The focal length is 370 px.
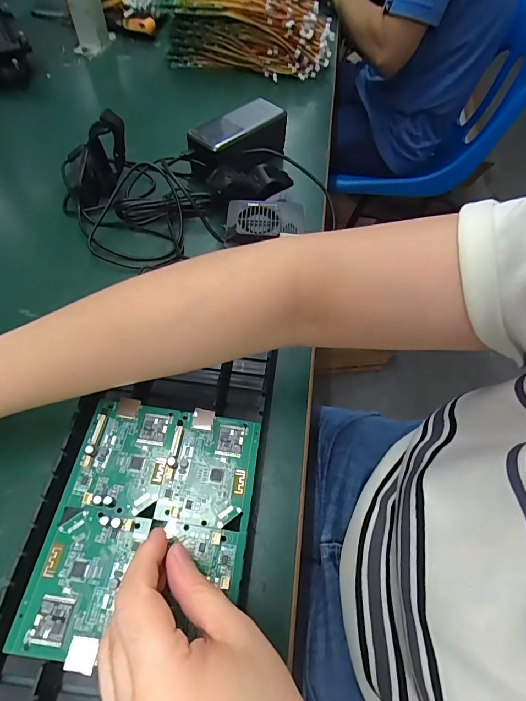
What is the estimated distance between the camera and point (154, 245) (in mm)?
407

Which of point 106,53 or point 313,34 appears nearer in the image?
point 313,34

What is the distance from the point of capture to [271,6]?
0.555m

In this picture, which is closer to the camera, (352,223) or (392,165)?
(392,165)

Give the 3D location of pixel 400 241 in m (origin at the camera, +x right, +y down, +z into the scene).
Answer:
(0.079, -0.063, 0.214)

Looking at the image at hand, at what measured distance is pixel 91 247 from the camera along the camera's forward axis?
0.389 m

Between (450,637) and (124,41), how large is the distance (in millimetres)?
897

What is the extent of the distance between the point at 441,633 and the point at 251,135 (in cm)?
49.7

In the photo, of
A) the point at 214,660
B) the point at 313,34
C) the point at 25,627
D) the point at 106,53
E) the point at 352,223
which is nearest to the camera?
the point at 214,660

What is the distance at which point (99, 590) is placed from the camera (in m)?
0.210

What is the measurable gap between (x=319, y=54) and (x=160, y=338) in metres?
0.621

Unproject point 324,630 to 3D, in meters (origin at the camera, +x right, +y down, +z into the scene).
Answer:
(0.057, 0.258, 0.342)

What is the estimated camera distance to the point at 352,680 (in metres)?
0.322

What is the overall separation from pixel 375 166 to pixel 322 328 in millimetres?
944

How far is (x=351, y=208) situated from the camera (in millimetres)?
1035

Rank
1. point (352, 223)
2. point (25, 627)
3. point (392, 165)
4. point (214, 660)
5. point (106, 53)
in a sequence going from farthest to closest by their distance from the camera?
point (352, 223) > point (392, 165) > point (106, 53) > point (25, 627) > point (214, 660)

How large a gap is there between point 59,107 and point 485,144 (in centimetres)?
94.7

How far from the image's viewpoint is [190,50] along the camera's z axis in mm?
610

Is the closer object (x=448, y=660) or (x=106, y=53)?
(x=448, y=660)

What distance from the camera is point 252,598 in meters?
0.244

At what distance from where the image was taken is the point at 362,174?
99.6 cm

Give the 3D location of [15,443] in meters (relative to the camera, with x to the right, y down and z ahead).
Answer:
(-0.187, 0.071, 0.282)

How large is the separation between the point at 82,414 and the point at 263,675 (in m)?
0.197
